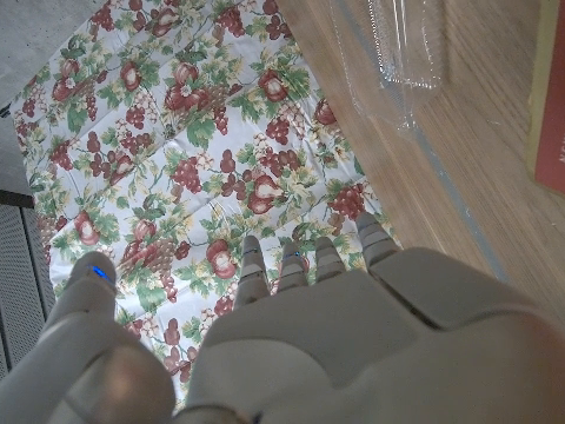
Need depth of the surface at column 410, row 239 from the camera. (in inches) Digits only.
20.6
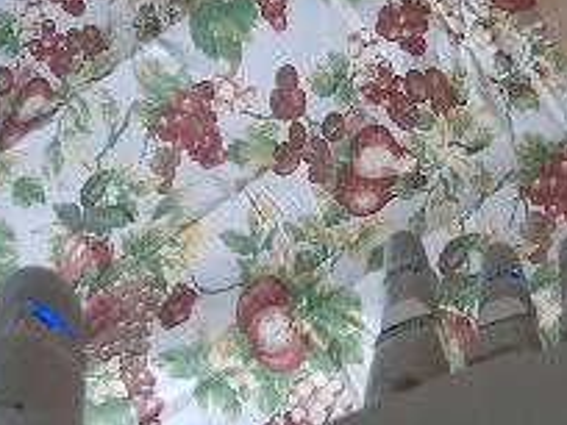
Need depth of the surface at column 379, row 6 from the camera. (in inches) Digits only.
25.4
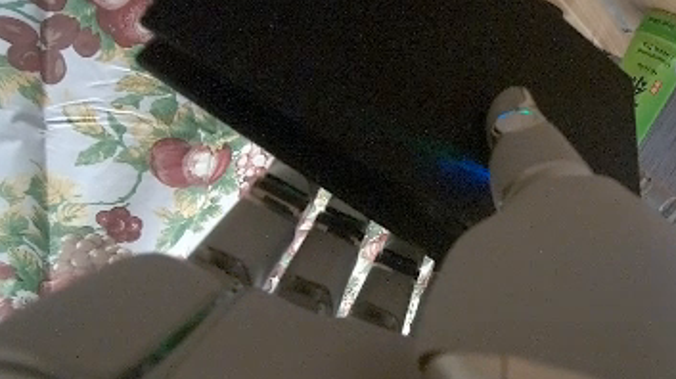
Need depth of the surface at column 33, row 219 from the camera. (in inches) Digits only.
21.7
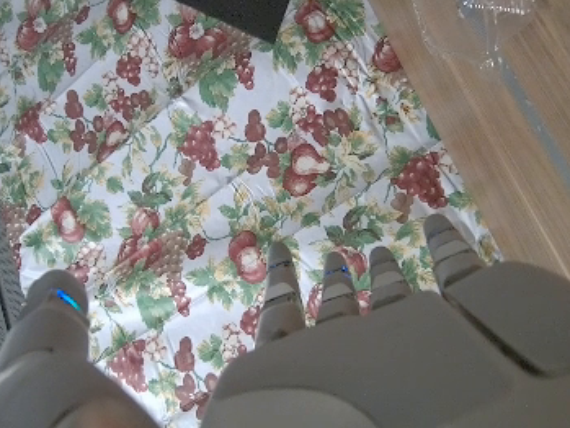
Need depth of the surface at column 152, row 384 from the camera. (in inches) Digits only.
25.9
